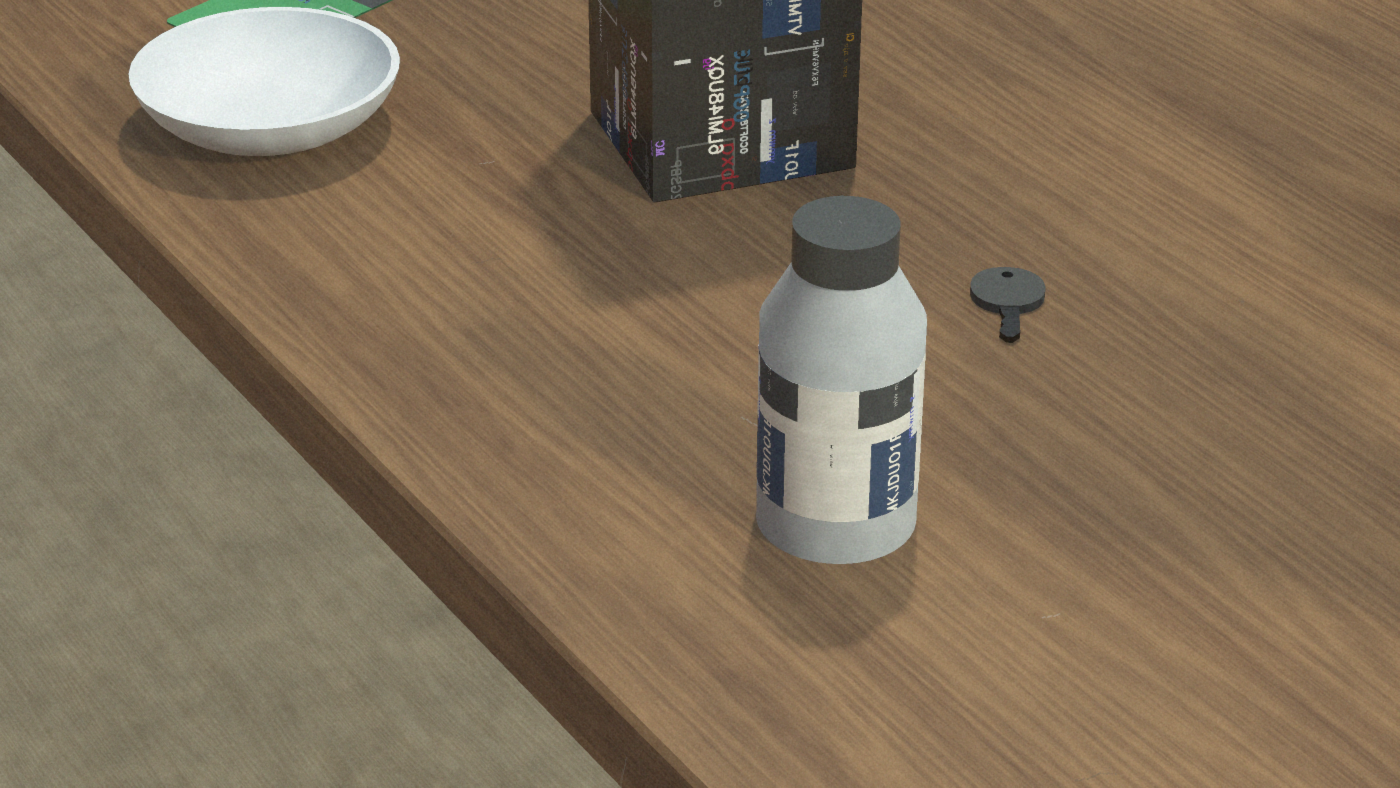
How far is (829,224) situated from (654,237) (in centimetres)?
19.9

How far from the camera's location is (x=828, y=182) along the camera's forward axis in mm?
1023

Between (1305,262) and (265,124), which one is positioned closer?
(1305,262)

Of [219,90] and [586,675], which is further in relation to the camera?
[219,90]

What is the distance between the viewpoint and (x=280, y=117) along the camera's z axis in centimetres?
105.5

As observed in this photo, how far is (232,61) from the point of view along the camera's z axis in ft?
3.542

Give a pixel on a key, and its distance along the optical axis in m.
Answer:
[1008, 296], 0.953 m

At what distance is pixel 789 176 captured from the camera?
1.023m

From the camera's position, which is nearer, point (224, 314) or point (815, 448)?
point (815, 448)

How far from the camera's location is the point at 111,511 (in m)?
2.015

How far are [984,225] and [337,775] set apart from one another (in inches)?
35.32

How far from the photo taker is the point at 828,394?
803mm

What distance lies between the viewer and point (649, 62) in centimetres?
98.3

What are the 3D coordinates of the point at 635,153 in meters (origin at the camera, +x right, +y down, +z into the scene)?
(-0.023, -0.085, 1.019)

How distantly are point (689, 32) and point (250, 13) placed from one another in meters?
0.195

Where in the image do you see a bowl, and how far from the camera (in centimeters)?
(265,79), 107.8 centimeters

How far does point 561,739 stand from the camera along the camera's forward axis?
71.34 inches

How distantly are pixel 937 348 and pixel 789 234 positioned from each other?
0.282ft

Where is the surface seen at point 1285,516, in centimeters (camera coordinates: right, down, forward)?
(17.3, 3.6, 85.5)
